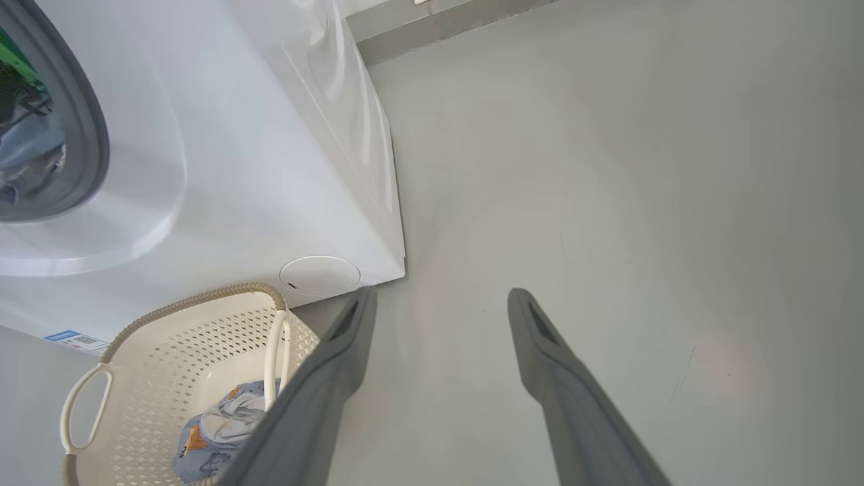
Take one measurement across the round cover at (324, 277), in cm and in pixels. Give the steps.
Real size ≈ 10.4 cm
Opposite edges: (279, 277), (360, 277)
Size in the image = 360 − 279 = 81 px
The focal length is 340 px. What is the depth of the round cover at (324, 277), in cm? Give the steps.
Distance from the camera = focal length × real size ÷ size in the image = 340 × 10.4 ÷ 81 = 43.7 cm
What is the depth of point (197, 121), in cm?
25.6
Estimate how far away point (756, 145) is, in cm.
45.9
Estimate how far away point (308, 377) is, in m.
0.068
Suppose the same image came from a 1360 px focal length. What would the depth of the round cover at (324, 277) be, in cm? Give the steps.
Distance from the camera = focal length × real size ÷ size in the image = 1360 × 10.4 ÷ 81 = 174.6 cm
